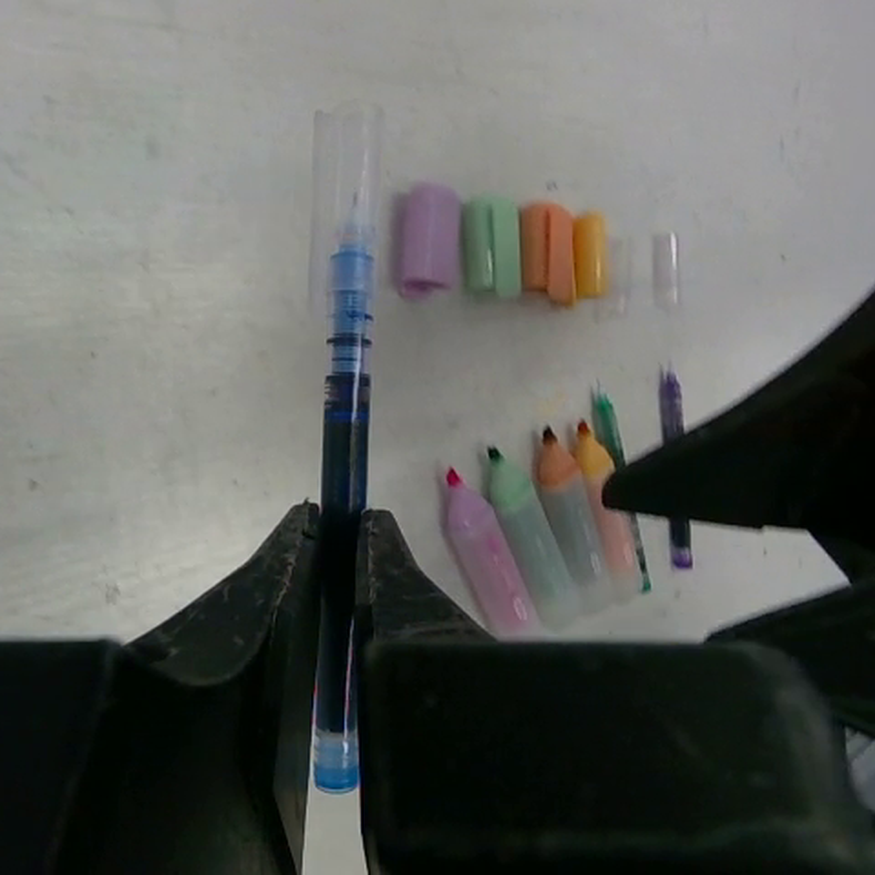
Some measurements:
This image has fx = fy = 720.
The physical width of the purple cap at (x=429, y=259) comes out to 24 millimetres.
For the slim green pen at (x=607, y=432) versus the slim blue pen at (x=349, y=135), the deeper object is the slim green pen.
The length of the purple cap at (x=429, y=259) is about 43 millimetres.
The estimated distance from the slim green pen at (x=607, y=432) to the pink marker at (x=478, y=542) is 105 millimetres.
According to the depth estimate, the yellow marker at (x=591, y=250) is 338 millimetres from the camera.
